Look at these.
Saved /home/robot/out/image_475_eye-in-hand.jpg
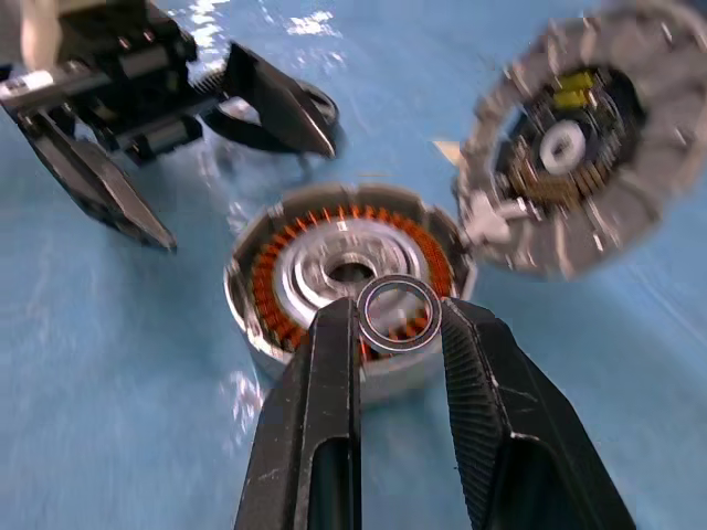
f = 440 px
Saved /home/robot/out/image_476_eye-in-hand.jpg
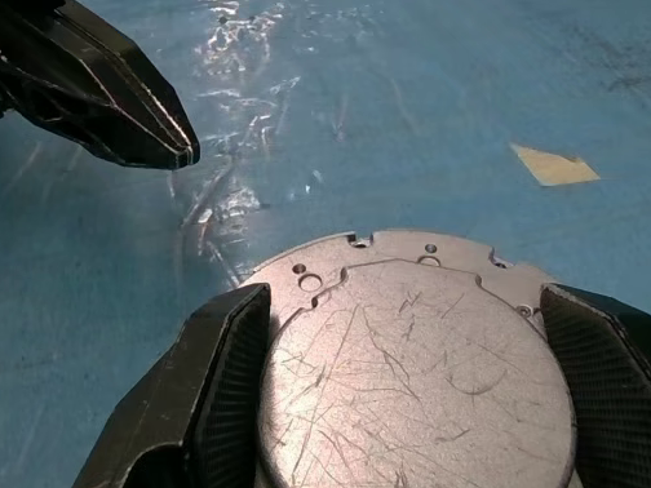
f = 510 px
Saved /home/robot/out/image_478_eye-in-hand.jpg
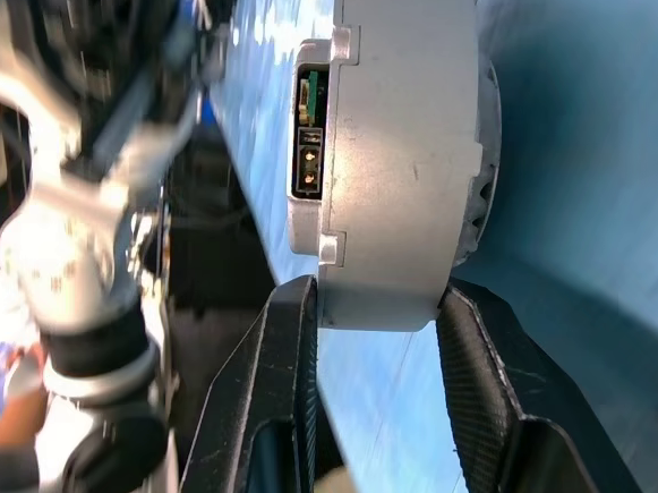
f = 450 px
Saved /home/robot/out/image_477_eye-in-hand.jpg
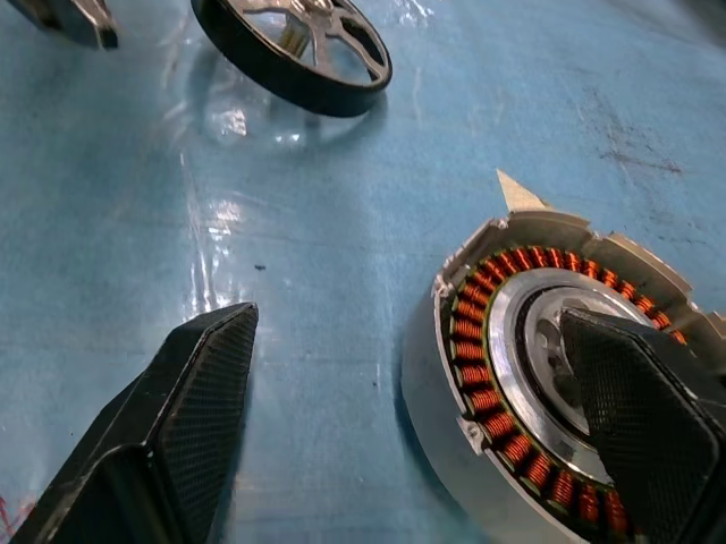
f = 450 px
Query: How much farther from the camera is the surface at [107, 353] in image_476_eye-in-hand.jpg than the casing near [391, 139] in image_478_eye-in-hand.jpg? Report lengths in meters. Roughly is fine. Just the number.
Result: 0.08
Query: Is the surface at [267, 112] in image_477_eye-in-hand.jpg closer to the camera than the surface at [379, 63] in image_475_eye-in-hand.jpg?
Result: yep
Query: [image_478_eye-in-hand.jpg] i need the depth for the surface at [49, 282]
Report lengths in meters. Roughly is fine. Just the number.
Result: 0.22
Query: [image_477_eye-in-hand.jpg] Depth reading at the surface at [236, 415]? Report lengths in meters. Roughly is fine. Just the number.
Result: 0.09
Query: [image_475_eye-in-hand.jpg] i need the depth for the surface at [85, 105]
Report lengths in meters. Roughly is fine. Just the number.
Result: 0.18
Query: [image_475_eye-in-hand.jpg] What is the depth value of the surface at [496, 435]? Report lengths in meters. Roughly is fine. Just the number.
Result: 0.06
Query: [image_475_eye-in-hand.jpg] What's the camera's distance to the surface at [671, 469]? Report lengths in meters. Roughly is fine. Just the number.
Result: 0.15
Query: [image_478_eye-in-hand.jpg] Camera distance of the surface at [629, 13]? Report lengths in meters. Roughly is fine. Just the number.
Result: 0.09
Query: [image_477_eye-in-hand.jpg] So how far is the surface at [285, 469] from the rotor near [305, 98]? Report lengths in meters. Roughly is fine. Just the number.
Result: 0.13
